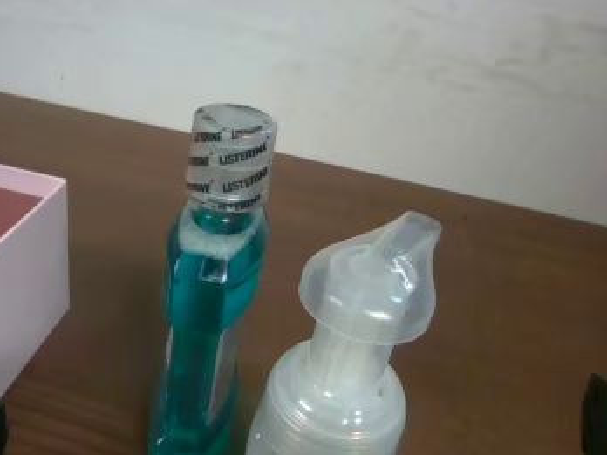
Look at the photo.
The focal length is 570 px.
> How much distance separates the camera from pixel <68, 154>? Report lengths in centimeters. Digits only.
53.0
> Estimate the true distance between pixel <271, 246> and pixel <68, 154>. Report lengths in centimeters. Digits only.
22.7
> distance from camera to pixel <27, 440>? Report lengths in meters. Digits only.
0.269
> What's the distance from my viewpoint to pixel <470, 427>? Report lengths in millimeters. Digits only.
337
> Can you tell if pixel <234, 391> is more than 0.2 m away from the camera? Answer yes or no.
Yes
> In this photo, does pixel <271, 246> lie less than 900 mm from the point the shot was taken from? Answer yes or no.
Yes
